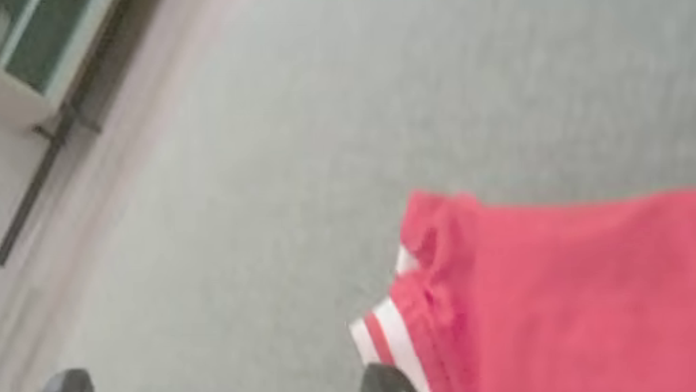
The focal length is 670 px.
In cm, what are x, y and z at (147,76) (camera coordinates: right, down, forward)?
(-60.6, -36.4, 205.7)

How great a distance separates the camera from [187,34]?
1976 mm

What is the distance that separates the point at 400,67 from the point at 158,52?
1.88 meters

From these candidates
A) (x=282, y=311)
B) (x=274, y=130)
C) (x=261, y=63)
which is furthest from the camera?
(x=261, y=63)

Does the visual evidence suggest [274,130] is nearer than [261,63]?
Yes

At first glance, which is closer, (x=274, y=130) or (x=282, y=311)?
(x=282, y=311)

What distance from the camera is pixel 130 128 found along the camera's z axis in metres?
1.97

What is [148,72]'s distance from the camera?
2.06m

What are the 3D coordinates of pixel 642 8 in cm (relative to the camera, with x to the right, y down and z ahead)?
(9.1, -5.7, 24.7)

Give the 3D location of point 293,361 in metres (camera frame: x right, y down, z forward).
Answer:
(-0.022, 0.069, 0.278)

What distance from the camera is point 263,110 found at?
44.1cm

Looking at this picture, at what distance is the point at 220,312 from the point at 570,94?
7.47 inches

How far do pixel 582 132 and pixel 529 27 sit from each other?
6.7 cm

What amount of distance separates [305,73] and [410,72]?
106 mm

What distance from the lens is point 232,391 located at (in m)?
0.30

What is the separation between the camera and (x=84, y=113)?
213.0cm

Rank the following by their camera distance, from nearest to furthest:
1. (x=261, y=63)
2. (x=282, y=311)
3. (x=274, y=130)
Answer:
(x=282, y=311) < (x=274, y=130) < (x=261, y=63)

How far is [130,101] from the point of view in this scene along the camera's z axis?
2.08m

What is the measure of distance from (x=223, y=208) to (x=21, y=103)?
6.265ft

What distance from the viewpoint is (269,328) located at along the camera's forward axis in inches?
11.88

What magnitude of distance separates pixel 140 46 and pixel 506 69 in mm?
2078

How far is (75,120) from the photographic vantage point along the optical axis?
2158mm
